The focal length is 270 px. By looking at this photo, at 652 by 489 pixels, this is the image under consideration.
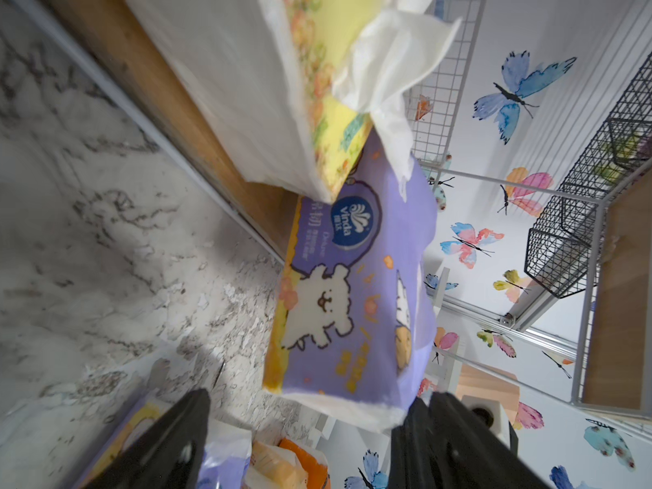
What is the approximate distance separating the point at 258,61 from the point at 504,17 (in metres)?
0.53

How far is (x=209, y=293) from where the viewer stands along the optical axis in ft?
0.48

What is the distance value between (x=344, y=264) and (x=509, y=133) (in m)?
0.57

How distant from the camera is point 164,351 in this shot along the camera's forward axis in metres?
0.13

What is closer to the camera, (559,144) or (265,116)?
(265,116)

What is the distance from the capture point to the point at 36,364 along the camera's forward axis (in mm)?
83

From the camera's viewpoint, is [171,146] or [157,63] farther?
[171,146]

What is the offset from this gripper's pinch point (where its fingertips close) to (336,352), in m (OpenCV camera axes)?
(0.006, -0.018, -0.001)

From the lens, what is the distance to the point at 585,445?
651 millimetres

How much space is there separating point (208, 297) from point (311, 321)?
7.6 cm

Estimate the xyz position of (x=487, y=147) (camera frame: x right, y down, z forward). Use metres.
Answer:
(0.317, -0.179, 0.553)

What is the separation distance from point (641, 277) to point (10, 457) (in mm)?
357

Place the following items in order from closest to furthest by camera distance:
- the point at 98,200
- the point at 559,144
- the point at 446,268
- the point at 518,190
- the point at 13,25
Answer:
the point at 13,25 → the point at 98,200 → the point at 559,144 → the point at 518,190 → the point at 446,268

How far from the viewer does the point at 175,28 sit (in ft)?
0.21

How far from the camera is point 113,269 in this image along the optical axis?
0.10 meters

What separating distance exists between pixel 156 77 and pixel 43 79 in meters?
0.03

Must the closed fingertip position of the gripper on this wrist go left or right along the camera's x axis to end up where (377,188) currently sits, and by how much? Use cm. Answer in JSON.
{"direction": "right", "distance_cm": 2.4}

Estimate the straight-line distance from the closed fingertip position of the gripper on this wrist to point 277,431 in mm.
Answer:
293

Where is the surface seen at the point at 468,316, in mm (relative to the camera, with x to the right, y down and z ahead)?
(431, 206, 844)

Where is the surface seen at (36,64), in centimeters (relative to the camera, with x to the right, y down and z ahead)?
(-7.1, -4.1, 6.6)

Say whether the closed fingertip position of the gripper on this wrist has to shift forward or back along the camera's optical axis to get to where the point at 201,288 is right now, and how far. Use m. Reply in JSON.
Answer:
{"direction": "forward", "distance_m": 0.046}

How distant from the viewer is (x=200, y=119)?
3.78 inches

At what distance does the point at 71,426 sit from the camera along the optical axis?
0.10 m

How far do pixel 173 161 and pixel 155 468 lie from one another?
92mm

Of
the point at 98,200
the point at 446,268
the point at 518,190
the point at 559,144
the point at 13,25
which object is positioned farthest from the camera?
the point at 446,268

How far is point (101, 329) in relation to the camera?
99mm

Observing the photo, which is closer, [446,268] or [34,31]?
[34,31]
